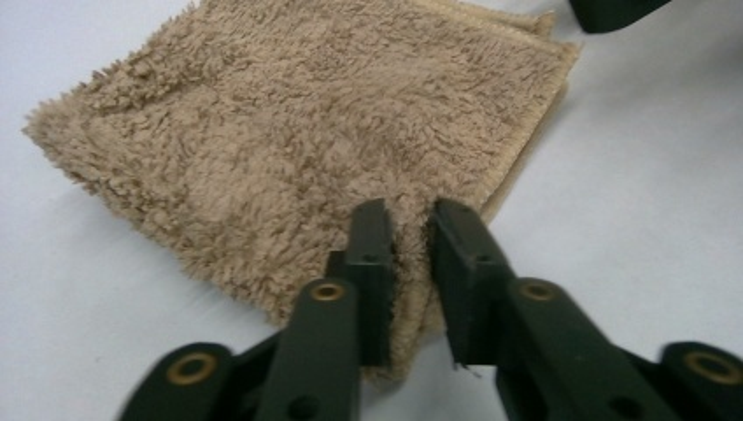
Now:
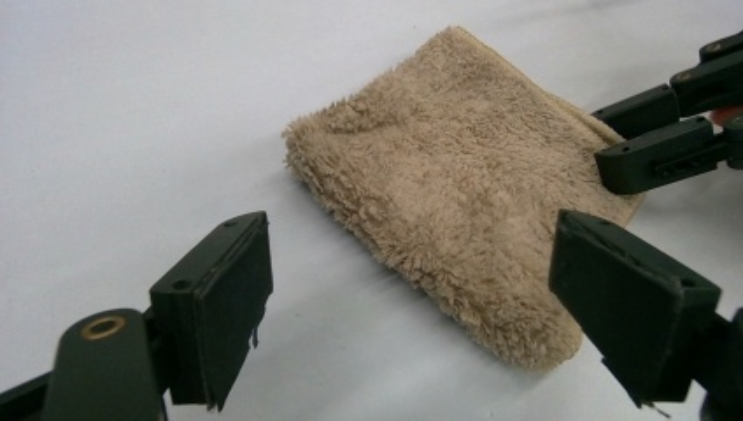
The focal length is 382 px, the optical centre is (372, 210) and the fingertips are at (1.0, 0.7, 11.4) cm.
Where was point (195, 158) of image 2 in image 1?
out of view
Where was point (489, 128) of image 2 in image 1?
[330, 56]
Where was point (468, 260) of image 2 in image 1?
[295, 259]
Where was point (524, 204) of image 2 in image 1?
[372, 152]
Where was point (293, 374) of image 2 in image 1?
out of view
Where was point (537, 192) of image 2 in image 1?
[389, 127]
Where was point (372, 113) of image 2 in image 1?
[159, 74]
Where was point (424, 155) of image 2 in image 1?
[243, 118]
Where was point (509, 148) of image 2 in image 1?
[358, 73]
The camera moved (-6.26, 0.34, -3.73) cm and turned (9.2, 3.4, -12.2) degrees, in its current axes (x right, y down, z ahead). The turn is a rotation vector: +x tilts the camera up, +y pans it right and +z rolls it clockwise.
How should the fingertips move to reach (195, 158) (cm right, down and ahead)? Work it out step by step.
Match in image 1: out of view, so can't triangulate
Estimated depth ≈ 16.2 cm
Right of the camera = (x - centre x) · depth / focal length = (195 - 372) · 16.2 / 382 = -7.5 cm
Down from the camera = (y - centre y) · depth / focal length = (158 - 210) · 16.2 / 382 = -2.2 cm
Offset = (right, down, depth) - fingertips = (-7.5, -2.2, 16.2) - (1.0, 0.7, 11.4) = (-8.5, -2.9, 4.8) cm
Between the fingers? no
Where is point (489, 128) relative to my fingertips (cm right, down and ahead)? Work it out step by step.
Match in image 1: (330, 56)
Lens distortion: small
With the camera's turn undone = (330, 56) rotated by (-9.2, -3.4, 12.2) degrees = (336, 115)
Parallax in x = 336 - 489 = -153 px
Pixels from centre = 336 - 372 = -36 px
Depth = (focal length · move right - pixels from centre · move ahead) / parallax = (382 · (-6.26) - (-36) · (-3.73)) / (-153) = (-2391.32 - 134.28) / (-153) = -2525.6 / (-153) = 16.5 cm
Right of the camera = (x - centre x) · depth / focal length = (489 - 372) · 16.5 / 382 = 5.1 cm
Down from the camera = (y - centre y) · depth / focal length = (128 - 210) · 16.5 / 382 = -3.5 cm
Offset = (right, down, depth) - fingertips = (5.1, -3.5, 16.5) - (1.0, 0.7, 11.4) = (4.1, -4.2, 5.1) cm
Between the fingers? no
